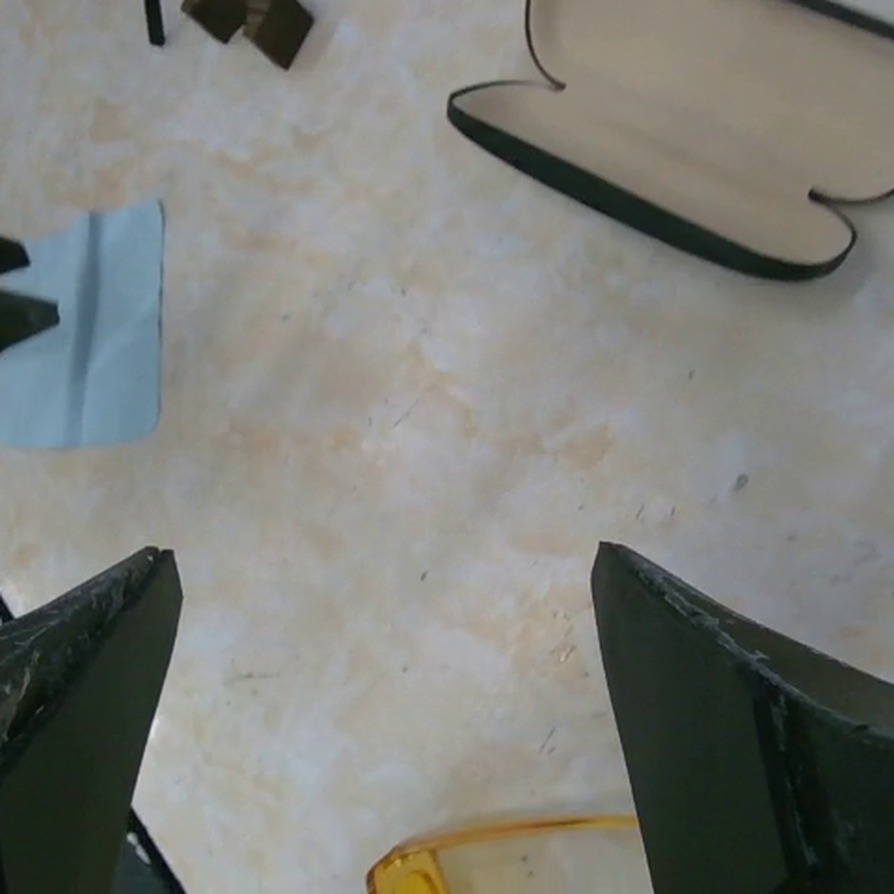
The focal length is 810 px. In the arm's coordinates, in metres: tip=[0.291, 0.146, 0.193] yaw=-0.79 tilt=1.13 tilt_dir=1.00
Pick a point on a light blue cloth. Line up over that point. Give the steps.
Light blue cloth: at (79, 373)
Spot straight below the gripper: (592, 594)
Offset right in the picture: about -0.282 m
Offset up in the picture: about 0.126 m
Picture right, in the arm's axes = (cos(yaw), sin(yaw)) = (cos(-0.79), sin(-0.79)) = (0.704, -0.710)
Picture up, in the arm's axes = (-sin(yaw), cos(yaw)) = (0.710, 0.704)
Move = offset right * picture right + offset up * picture up = -0.282 * (0.704, -0.710) + 0.126 * (0.710, 0.704) = (-0.109, 0.289) m
New position = tip + move = (0.291, 0.146) + (-0.109, 0.289) = (0.182, 0.435) m
Distance to move = sqrt((-0.109)^2 + 0.289^2) = 0.309 m
Lined up before the move (within 0.02 m)? 0.309 >= 0.02, so no
